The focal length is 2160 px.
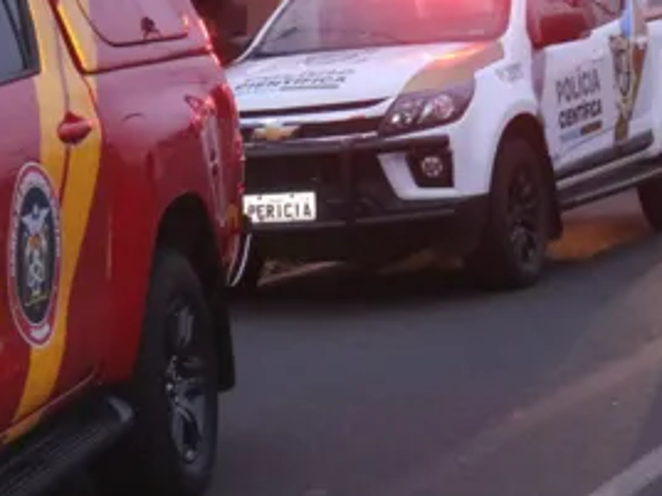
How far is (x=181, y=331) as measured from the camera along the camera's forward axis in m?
6.80

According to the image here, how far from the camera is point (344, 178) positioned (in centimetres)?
1065

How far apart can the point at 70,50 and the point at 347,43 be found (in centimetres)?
579

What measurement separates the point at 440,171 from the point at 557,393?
2.39 metres

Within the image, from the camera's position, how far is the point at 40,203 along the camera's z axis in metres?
5.64

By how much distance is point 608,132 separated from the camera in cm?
1258

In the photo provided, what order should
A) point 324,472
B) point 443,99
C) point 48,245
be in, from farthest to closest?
1. point 443,99
2. point 324,472
3. point 48,245

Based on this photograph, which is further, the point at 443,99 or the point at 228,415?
the point at 443,99

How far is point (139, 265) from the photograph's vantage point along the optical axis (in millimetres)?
6376

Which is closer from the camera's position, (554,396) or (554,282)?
(554,396)

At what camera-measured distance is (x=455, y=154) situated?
1058cm

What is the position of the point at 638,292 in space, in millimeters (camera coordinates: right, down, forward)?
(1549, 222, 11021)

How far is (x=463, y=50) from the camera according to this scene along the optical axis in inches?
442

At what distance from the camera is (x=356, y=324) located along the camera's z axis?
34.7ft

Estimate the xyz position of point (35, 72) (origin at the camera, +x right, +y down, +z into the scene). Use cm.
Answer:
(-82, -49, 594)

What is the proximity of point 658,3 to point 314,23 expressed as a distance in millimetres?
7371

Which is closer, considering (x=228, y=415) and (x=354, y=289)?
(x=228, y=415)

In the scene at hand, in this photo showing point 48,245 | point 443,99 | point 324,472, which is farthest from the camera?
point 443,99

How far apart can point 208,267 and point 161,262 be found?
0.50 m

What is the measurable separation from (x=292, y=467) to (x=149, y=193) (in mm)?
1406

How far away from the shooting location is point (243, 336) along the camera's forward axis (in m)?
10.4

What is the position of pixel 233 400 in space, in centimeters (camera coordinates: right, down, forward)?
(-39, 61, 869)

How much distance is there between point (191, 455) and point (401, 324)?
369 centimetres
